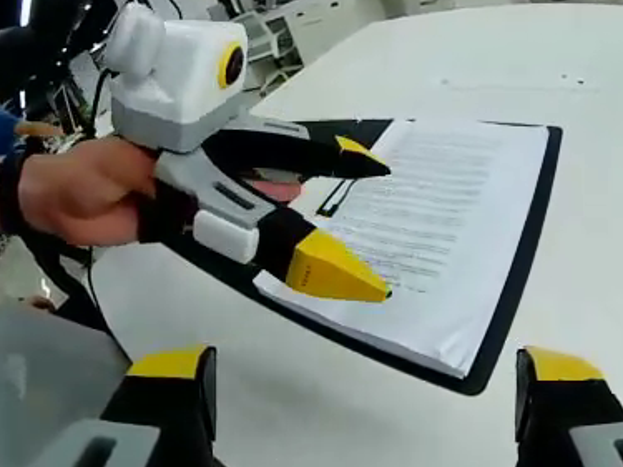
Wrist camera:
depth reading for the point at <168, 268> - 46.1 cm
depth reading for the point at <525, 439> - 6.0 cm
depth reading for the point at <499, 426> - 17.3 cm
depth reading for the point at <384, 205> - 34.9 cm
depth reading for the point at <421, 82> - 55.4 cm
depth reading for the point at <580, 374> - 6.2 cm
